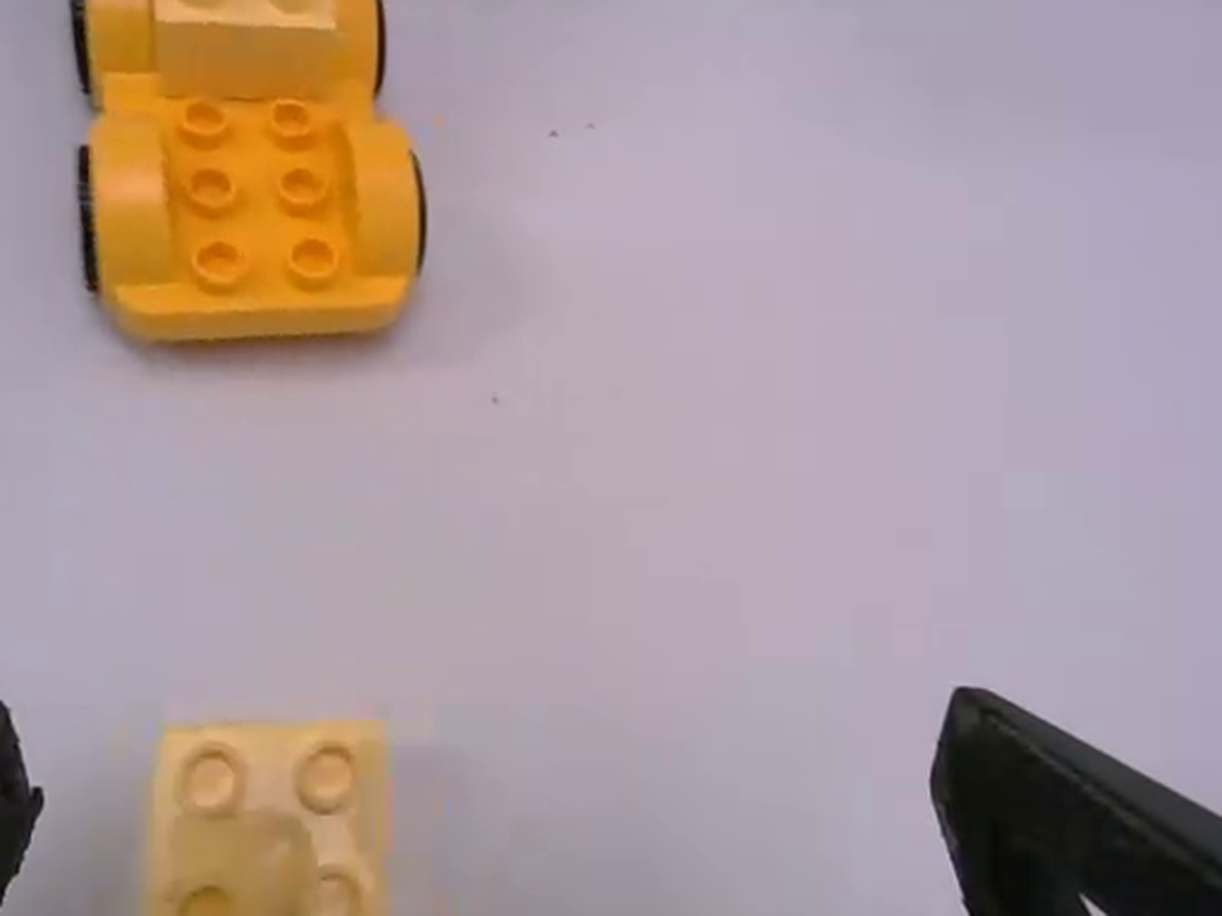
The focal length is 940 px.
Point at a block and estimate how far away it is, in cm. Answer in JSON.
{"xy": [271, 811], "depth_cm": 12.7}
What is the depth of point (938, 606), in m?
0.193
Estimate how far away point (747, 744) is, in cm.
17.0
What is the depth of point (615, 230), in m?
0.217
